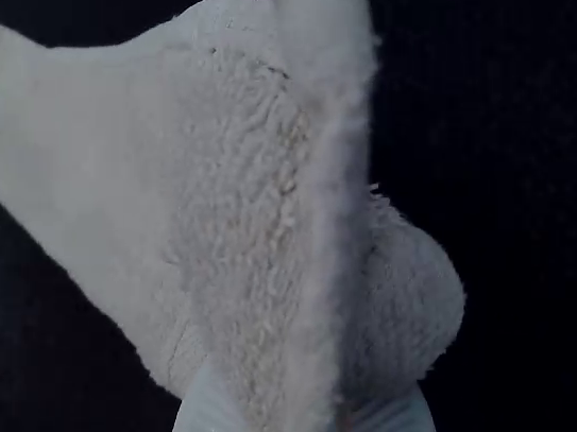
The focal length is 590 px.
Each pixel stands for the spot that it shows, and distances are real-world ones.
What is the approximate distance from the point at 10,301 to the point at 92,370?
0.274 ft

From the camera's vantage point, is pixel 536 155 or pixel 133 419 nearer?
pixel 536 155

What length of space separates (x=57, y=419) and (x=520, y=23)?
0.273 meters

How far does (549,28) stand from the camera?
188 millimetres

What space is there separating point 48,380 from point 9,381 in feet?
0.124

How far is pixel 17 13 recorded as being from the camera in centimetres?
40.1

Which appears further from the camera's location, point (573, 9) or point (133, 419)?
point (133, 419)

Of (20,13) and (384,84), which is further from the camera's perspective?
(20,13)

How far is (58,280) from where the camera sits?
276 mm

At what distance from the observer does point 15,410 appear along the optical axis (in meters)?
0.272

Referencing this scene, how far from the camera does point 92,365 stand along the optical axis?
251 millimetres

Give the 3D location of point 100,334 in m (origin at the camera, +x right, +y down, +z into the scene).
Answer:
(-0.087, 0.055, 0.254)

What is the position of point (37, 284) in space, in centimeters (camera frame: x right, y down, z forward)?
(-13.4, 3.6, 28.4)

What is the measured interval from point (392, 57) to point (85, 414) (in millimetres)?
208

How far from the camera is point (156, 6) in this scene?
301mm

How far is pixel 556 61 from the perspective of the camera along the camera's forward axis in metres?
0.185

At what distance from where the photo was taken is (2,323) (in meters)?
0.294

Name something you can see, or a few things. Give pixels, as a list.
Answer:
- towel [241, 171]
